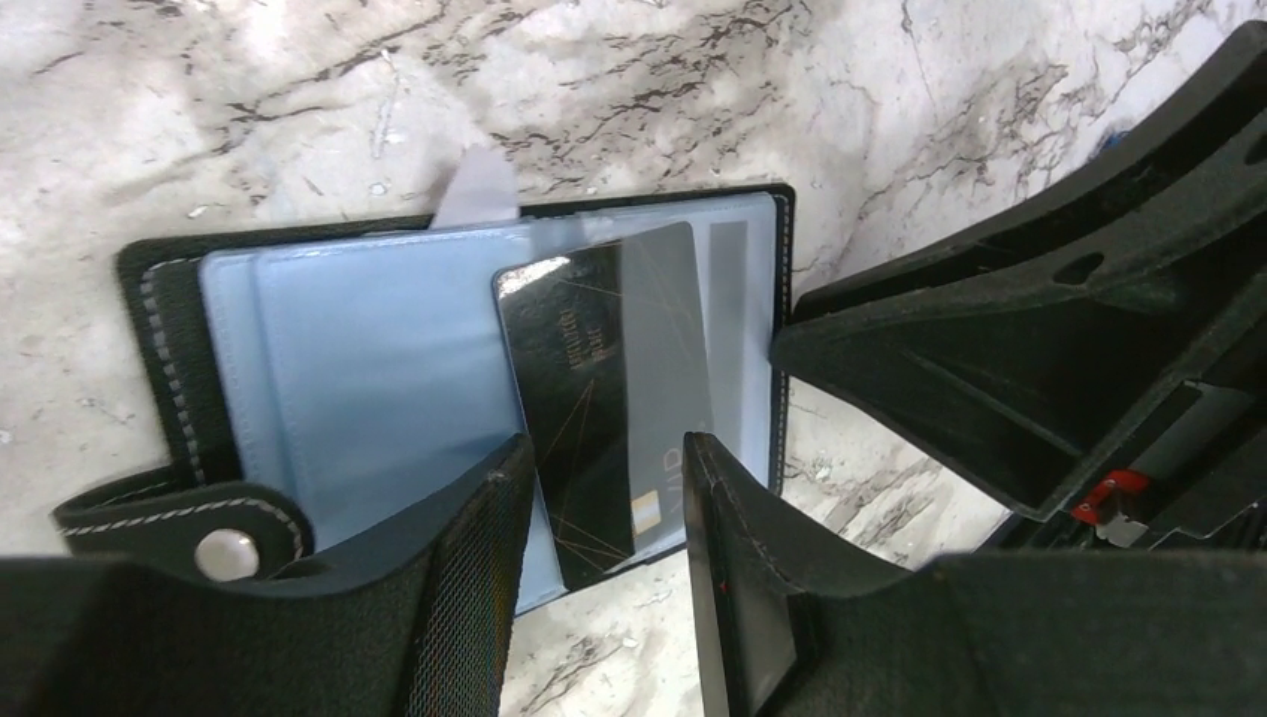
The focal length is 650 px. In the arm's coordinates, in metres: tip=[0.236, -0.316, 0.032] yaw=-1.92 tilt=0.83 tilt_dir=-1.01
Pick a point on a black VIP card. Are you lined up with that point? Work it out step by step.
Black VIP card: pixel (599, 305)
Spot straight below the gripper: (579, 430)
Offset right in the picture: about 0.006 m
Offset up in the picture: about 0.030 m
Picture right, in the arm's axes = (cos(yaw), sin(yaw)) = (cos(-1.92), sin(-1.92)) = (-0.342, -0.940)
Picture up, in the arm's axes = (-sin(yaw), cos(yaw)) = (0.940, -0.342)
Move = offset right * picture right + offset up * picture up = 0.006 * (-0.342, -0.940) + 0.030 * (0.940, -0.342) = (0.026, -0.016) m
Target = tip + move = (0.236, -0.316) + (0.026, -0.016) = (0.262, -0.332) m
Distance to move = sqrt(0.026^2 + (-0.016)^2) = 0.031 m
Lined up (within 0.02 m)? 0.031 >= 0.02, so no
